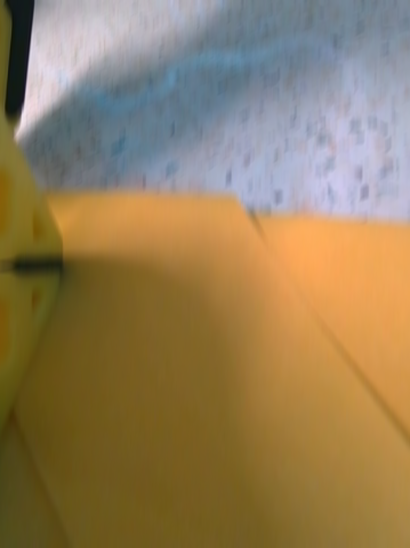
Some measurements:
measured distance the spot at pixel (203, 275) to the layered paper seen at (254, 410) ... 2.6 cm
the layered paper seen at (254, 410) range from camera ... 5.7 cm
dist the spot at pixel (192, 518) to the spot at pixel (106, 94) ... 14.4 cm
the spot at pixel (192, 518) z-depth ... 5.1 cm
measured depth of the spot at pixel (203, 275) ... 7.6 cm
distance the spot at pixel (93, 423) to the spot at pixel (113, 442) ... 0.5 cm
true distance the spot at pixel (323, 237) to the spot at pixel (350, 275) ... 1.0 cm
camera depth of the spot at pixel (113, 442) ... 6.1 cm
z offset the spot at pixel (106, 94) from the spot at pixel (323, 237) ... 8.5 cm
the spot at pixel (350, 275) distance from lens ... 6.5 cm
